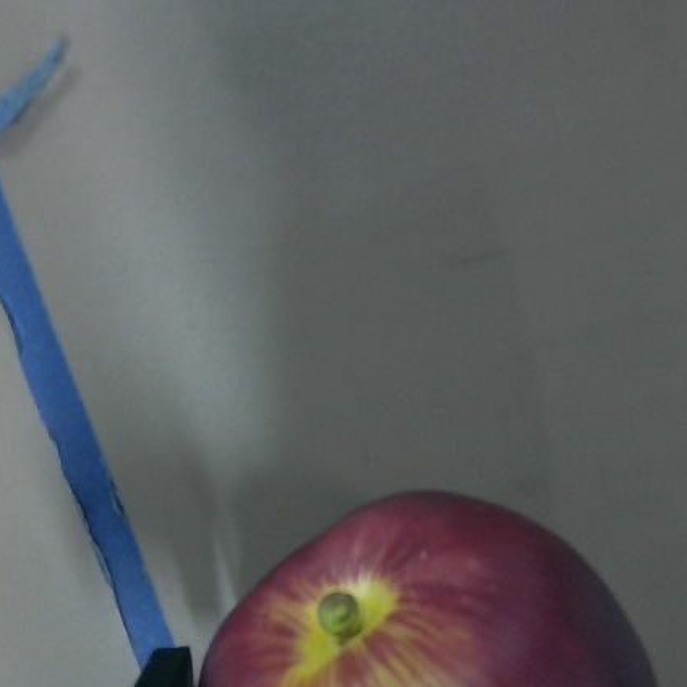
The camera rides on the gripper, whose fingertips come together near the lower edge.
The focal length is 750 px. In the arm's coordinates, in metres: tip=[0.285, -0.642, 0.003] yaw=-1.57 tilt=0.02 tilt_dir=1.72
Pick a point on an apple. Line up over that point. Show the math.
Apple: at (436, 639)
Going straight down, the gripper lands at: (416, 646)
Offset right in the picture ≈ 0.001 m
Offset up in the picture ≈ 0.025 m
Picture right, in the arm's axes = (cos(yaw), sin(yaw)) = (cos(-1.57), sin(-1.57)) = (0.001, -1.000)
Picture up, in the arm's axes = (-sin(yaw), cos(yaw)) = (1.000, 0.001)
Move = offset right · picture right + offset up · picture up = 0.001 · (0.001, -1.000) + 0.025 · (1.000, 0.001) = (0.025, -0.001) m
New position = tip + move = (0.285, -0.642) + (0.025, -0.001) = (0.310, -0.643) m
Distance to move = √(0.025² + (-0.001)²) = 0.025 m
Lined up to begin with (within 0.02 m)? 0.025 ≥ 0.02, so no
